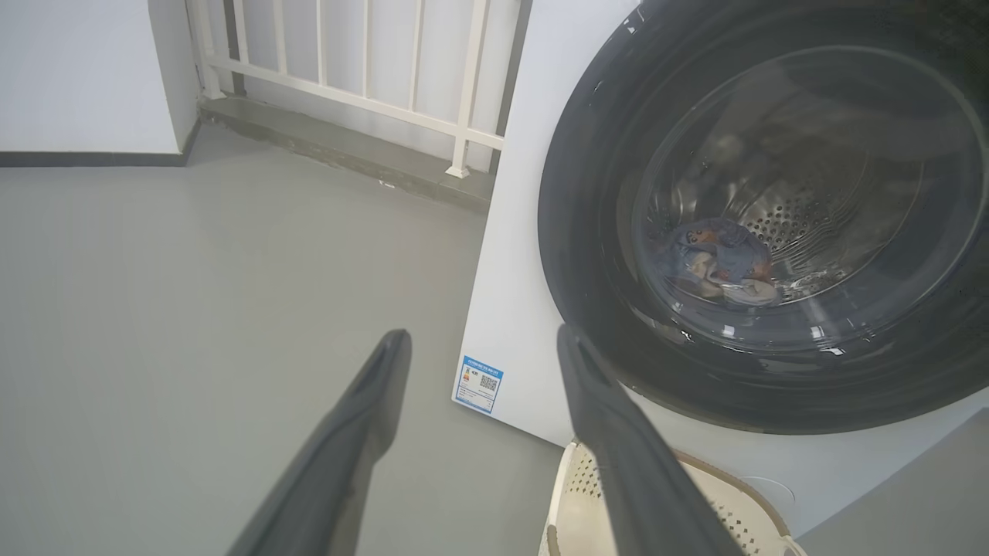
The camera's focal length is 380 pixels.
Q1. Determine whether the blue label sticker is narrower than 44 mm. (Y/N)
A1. N

